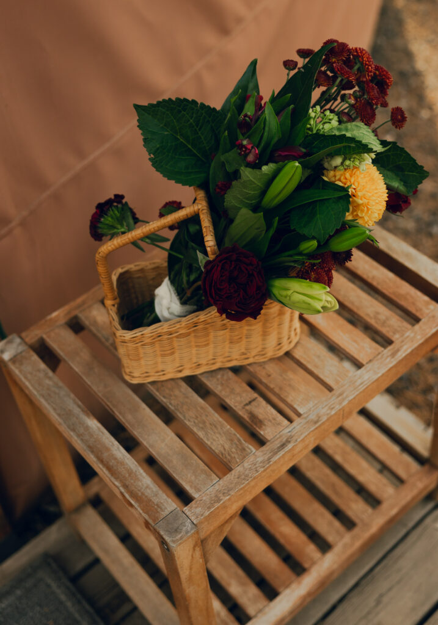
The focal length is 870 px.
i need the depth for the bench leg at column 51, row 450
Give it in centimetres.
128.1 centimetres
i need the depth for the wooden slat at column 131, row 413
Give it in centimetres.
107.8 centimetres
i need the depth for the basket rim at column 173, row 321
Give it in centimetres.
101.8 centimetres
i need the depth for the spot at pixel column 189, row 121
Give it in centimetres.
99.4 centimetres
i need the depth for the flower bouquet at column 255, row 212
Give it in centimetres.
97.4 centimetres
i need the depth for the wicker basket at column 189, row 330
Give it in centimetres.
103.1 centimetres
